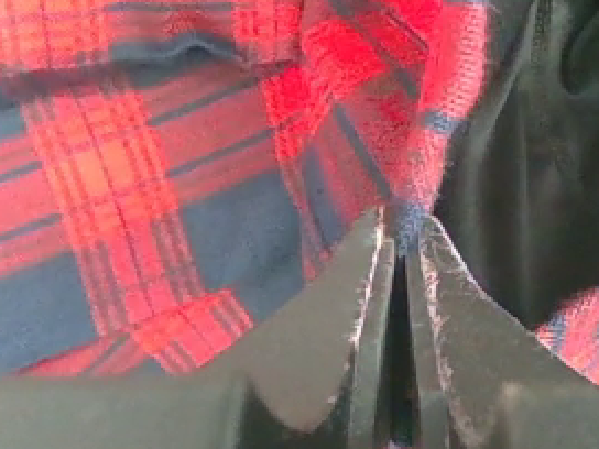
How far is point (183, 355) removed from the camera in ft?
1.071

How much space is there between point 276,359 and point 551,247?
9.43 inches

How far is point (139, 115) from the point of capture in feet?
1.013

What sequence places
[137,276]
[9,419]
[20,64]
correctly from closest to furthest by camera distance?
[9,419], [20,64], [137,276]

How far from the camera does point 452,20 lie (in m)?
0.132

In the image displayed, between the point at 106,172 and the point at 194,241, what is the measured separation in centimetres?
3.9

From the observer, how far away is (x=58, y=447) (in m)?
0.035

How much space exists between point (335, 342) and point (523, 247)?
22.8 centimetres

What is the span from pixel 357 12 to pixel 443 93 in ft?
0.560

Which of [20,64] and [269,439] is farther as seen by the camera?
[20,64]

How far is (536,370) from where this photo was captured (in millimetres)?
81

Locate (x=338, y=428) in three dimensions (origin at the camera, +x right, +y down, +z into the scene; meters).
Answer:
(0.003, 0.015, 0.068)

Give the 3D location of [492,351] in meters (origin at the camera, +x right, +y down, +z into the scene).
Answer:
(0.019, 0.013, 0.086)

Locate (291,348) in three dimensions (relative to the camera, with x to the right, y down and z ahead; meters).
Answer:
(-0.001, 0.012, 0.089)

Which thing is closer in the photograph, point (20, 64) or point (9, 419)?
point (9, 419)

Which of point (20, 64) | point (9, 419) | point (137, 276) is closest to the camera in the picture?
point (9, 419)

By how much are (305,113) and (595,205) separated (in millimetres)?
112

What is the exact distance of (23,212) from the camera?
31.4 centimetres

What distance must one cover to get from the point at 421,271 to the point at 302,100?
20.9cm

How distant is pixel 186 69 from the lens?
0.306m

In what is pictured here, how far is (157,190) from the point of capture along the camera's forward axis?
31.7 cm

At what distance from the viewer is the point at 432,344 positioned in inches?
3.56

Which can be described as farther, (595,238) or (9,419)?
(595,238)
